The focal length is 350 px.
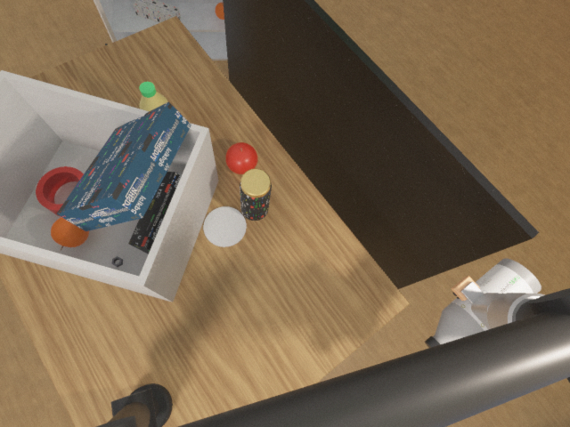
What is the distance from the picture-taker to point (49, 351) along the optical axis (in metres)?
0.692

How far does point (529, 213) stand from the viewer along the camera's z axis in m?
1.913

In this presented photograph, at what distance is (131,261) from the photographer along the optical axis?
765mm

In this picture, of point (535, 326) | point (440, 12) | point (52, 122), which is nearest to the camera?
point (535, 326)

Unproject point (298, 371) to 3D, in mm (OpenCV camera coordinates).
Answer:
(28, 324, 721)

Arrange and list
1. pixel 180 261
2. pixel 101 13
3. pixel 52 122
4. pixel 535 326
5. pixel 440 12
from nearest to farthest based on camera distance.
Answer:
pixel 535 326 → pixel 180 261 → pixel 52 122 → pixel 101 13 → pixel 440 12

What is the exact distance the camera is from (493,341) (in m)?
0.259

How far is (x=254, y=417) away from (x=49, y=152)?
850 mm

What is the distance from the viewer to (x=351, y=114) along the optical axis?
86.8 cm

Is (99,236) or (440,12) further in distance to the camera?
(440,12)

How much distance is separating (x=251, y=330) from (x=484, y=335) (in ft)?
1.790

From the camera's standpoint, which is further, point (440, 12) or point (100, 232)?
point (440, 12)

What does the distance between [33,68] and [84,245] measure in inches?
68.83

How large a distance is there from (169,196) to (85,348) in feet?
1.131

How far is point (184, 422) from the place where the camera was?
671 millimetres

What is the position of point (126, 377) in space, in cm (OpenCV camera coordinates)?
(-31.0, 32.2, 68.8)

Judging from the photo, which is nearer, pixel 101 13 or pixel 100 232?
pixel 100 232

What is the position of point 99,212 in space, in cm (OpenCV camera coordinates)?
(-29.0, -0.2, 54.8)

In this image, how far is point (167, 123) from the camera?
1.978 feet

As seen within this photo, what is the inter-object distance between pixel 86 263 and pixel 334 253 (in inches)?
19.78

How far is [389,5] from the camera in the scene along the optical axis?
7.812 ft

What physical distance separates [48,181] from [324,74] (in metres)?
0.679

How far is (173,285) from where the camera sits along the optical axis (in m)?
0.710
